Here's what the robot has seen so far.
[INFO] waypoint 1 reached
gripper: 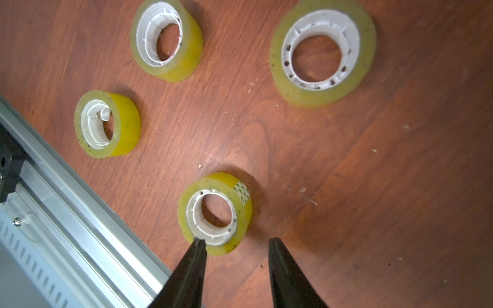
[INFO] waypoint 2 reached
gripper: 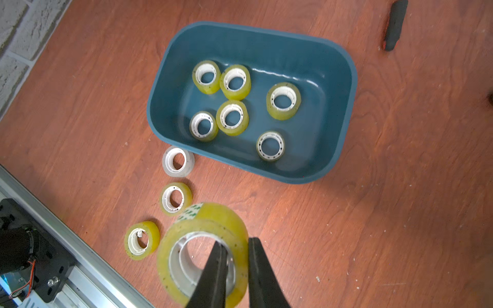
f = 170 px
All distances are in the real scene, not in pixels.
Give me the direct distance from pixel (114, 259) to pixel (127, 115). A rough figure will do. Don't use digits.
nine inches
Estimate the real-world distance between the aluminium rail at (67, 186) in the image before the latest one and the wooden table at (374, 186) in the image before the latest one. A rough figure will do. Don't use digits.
ten inches
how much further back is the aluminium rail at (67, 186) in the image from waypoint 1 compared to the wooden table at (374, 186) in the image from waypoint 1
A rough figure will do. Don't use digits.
three inches
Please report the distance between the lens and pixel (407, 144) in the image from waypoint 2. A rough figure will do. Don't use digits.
nine inches
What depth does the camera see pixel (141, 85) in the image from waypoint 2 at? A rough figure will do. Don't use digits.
thirteen inches
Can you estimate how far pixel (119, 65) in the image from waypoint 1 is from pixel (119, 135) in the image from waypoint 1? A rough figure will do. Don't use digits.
two inches
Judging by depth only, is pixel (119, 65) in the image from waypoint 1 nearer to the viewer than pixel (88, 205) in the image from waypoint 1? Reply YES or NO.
YES
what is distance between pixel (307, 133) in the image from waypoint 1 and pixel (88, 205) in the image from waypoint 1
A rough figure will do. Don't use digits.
eight inches
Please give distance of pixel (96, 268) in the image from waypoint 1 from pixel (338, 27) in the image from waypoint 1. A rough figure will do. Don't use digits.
ten inches
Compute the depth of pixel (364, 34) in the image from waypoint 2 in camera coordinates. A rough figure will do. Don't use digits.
ten inches
